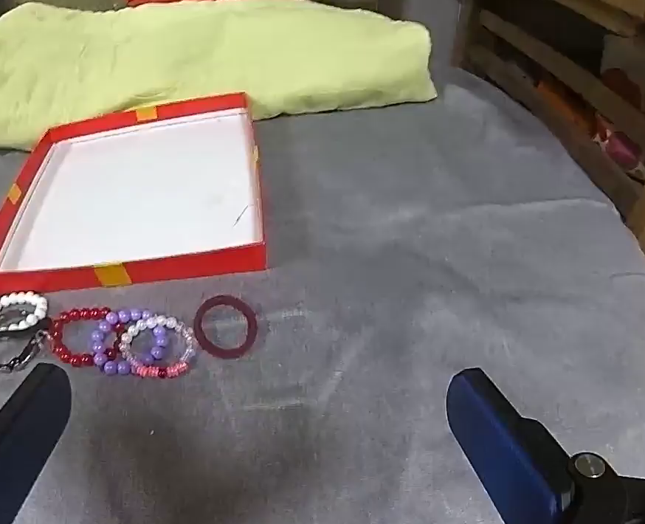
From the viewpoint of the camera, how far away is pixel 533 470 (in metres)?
0.07

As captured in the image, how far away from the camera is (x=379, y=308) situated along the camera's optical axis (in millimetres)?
341

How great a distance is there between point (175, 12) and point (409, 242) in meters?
0.59

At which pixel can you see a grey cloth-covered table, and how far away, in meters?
[394, 244], 0.393 meters

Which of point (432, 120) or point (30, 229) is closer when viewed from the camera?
point (30, 229)

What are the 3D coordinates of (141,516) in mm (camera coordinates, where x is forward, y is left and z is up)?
(226, 102, -156)

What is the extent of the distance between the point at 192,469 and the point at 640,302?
1.334ft

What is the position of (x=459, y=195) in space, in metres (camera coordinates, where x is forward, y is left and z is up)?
(0.446, -0.141, 0.066)

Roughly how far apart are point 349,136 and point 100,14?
586mm

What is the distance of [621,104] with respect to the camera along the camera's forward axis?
0.59 m

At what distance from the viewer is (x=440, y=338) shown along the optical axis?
32.3 cm

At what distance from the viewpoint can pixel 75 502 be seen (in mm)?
224

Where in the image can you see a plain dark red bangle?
[223, 324]

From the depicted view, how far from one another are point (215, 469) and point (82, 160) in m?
0.40

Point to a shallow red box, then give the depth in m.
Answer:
(128, 195), 0.425 m

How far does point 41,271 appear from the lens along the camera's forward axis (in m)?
0.32

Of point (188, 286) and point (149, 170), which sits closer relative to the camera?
point (188, 286)

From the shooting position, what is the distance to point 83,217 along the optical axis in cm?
40.1

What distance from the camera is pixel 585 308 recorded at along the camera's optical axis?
1.141 ft

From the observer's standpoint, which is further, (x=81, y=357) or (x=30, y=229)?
(x=30, y=229)
